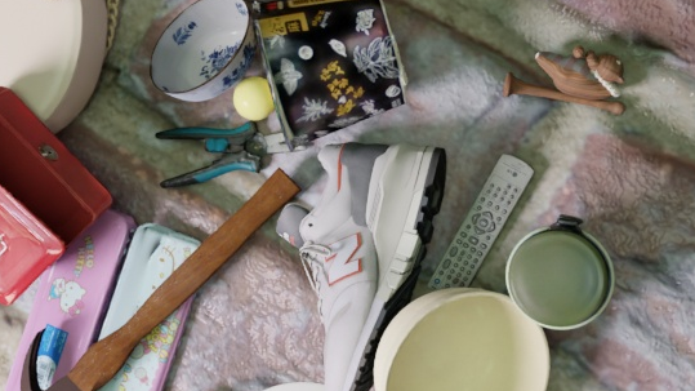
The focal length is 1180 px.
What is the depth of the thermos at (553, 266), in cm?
90.0
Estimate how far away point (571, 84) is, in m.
0.982
